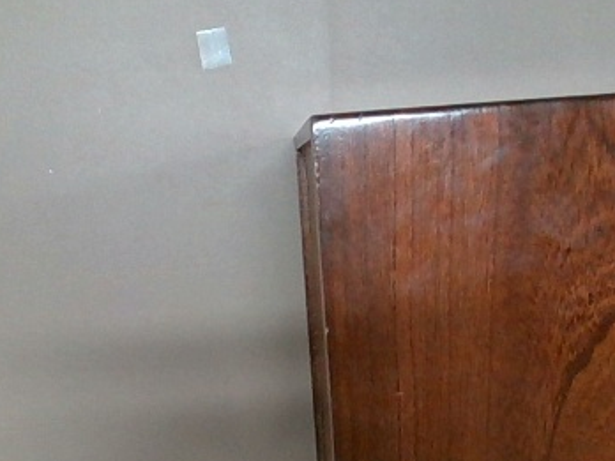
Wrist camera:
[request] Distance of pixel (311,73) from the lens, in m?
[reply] 0.559 m
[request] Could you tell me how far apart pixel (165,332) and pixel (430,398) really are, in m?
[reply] 0.270 m
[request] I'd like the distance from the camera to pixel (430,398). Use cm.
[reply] 37.1 cm
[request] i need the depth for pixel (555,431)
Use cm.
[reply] 37.8 cm
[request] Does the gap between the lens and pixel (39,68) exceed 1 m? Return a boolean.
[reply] false
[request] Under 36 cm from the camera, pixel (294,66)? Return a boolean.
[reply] false
